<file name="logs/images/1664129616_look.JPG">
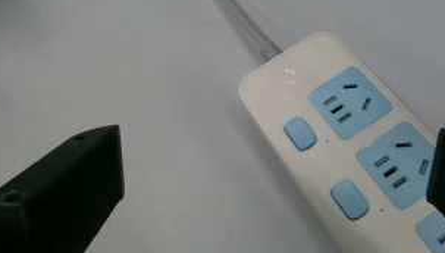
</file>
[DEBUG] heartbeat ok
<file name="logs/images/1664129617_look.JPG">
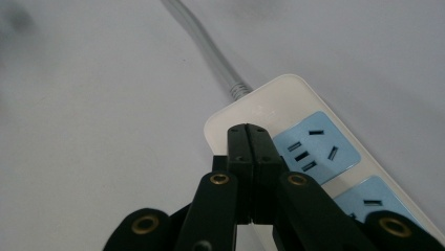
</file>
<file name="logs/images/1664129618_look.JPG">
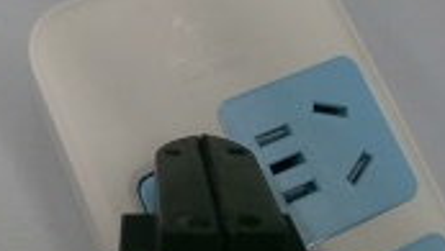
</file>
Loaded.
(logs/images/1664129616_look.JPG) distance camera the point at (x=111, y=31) 27.5 cm
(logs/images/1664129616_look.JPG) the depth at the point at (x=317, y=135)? 17.1 cm
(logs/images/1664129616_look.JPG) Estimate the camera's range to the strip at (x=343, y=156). 16.3 cm
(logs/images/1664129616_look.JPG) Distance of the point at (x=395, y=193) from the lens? 15.1 cm
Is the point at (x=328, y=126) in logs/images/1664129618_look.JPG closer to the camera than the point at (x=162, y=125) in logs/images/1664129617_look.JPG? yes
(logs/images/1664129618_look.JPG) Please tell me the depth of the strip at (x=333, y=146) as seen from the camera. 12.2 cm
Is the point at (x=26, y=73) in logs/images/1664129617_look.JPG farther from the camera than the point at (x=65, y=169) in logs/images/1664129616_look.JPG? yes
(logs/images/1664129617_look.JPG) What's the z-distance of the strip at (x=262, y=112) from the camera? 13.7 cm
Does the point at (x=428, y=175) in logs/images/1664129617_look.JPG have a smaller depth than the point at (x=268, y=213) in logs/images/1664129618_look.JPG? no
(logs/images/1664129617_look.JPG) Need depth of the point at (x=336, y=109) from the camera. 15.7 cm
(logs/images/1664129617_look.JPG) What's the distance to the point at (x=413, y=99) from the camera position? 14.8 cm
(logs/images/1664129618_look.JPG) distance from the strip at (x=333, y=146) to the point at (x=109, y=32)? 5.3 cm
